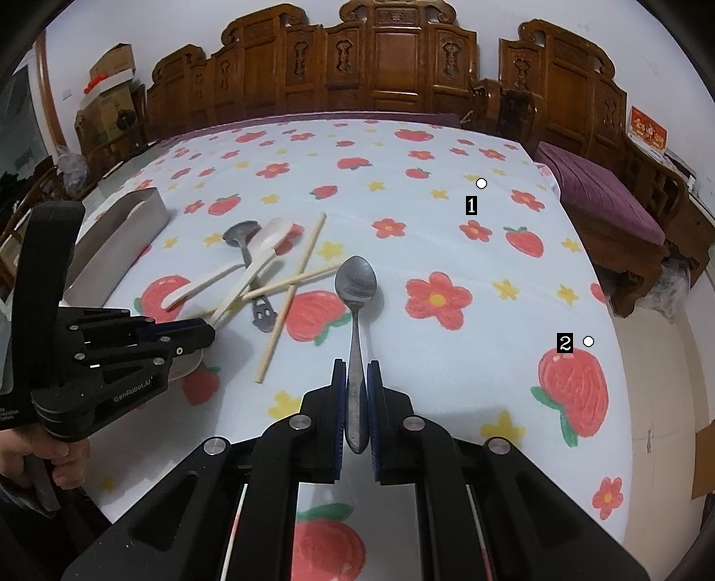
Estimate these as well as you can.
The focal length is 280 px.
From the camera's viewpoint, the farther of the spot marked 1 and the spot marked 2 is the spot marked 1.
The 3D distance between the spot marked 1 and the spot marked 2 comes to 26 cm.
